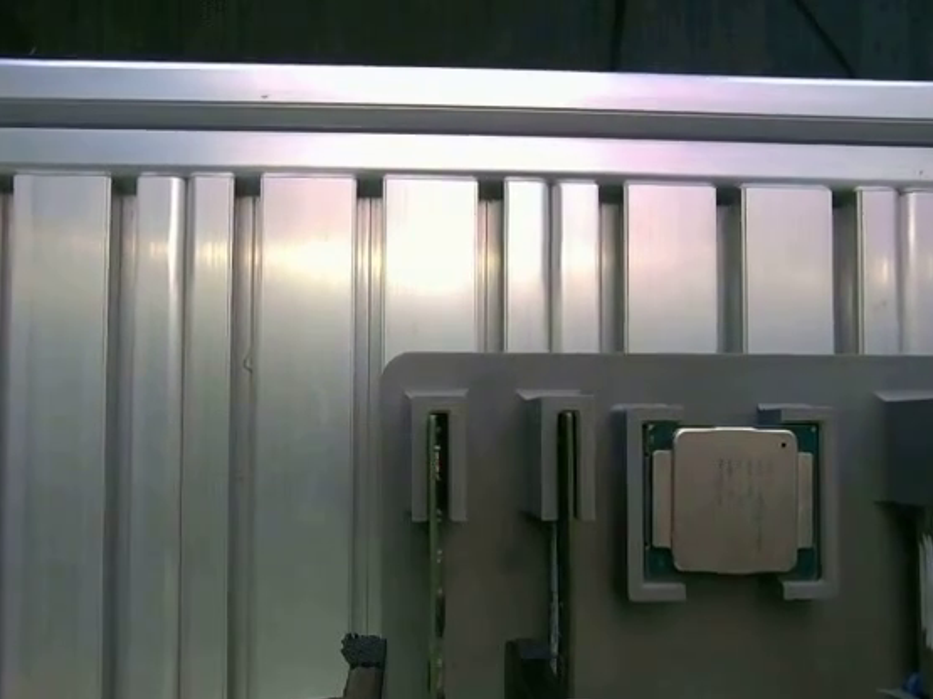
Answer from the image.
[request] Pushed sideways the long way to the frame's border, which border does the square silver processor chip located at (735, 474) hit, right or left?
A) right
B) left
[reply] B)
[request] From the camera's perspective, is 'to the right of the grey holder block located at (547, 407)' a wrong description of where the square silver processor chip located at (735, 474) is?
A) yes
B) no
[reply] B)
